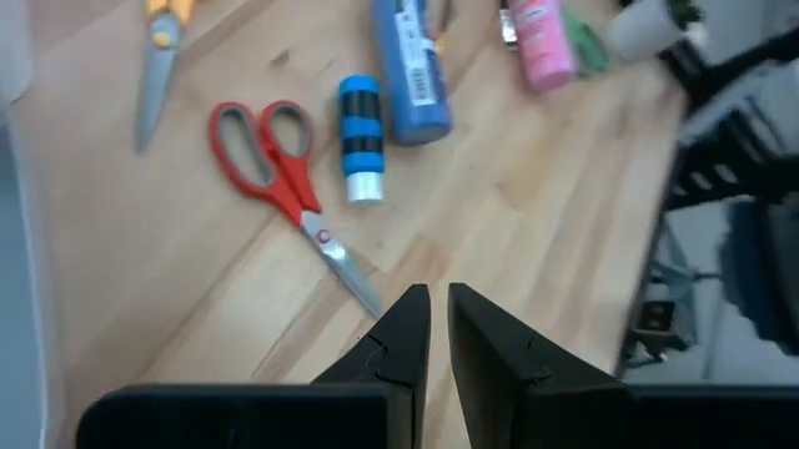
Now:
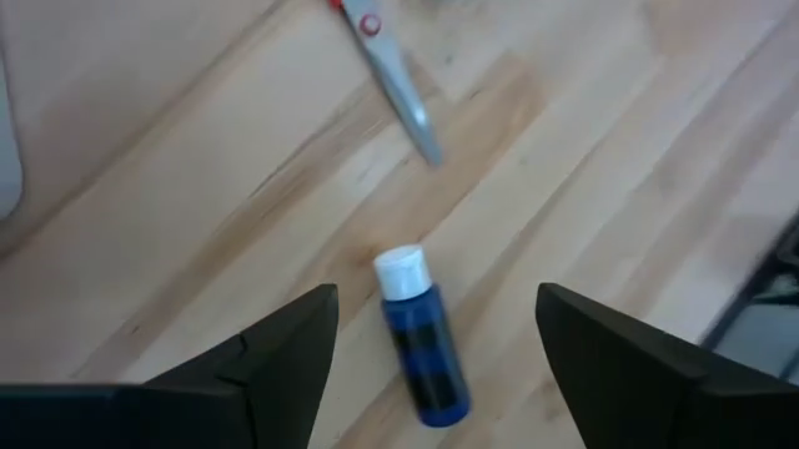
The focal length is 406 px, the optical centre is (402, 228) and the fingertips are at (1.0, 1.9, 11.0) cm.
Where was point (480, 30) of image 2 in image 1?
[396, 223]
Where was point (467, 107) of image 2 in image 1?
[397, 274]
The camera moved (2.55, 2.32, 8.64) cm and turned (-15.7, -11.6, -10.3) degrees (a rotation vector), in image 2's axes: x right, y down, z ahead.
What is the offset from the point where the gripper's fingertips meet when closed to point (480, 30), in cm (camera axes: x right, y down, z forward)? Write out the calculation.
Match in image 1: (396, 223)
Lens distortion: small
Corrected for the turn = (396, 223) rotated by (15.7, 11.6, 10.3) degrees = (492, 114)
Shift in y = 114 − 30 = 84 px
Pixels from centre = 114 − 228 = -114 px
Depth = (focal length × move down − pixels from centre × move ahead) / shift = (406 × 2.32 − (-114) × 8.64) / 84 = (941.92 − (-984.96)) / 84 = 1926.88 / 84 = 22.9 cm
Right of the camera = (x − centre x) × depth / focal length = (480 − 402) × 22.9 / 406 = 4.4 cm
Down from the camera = (y − centre y) × depth / focal length = (30 − 228) × 22.9 / 406 = -11.2 cm
Offset = (right, down, depth) − fingertips = (4.4, -11.2, 22.9) − (1.0, 1.9, 11.0) = (3.4, -13.1, 11.9) cm
If I closed now, would that point be between the fingertips? no
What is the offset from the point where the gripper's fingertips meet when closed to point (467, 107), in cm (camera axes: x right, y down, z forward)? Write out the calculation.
Match in image 1: (397, 274)
Lens distortion: small
Corrected for the turn = (397, 274) rotated by (15.7, 11.6, 10.3) degrees = (482, 168)
Shift in y = 168 − 107 = 61 px
Pixels from centre = 168 − 228 = -60 px
Depth = (focal length × move down − pixels from centre × move ahead) / shift = (406 × 2.32 − (-60) × 8.64) / 61 = (941.92 − (-518.4)) / 61 = 1460.32 / 61 = 23.9 cm
Right of the camera = (x − centre x) × depth / focal length = (467 − 402) × 23.9 / 406 = 3.8 cm
Down from the camera = (y − centre y) × depth / focal length = (107 − 228) × 23.9 / 406 = -7.1 cm
Offset = (right, down, depth) − fingertips = (3.8, -7.1, 23.9) − (1.0, 1.9, 11.0) = (2.8, -9.0, 12.9) cm
If I closed now, would that point be between the fingertips? no
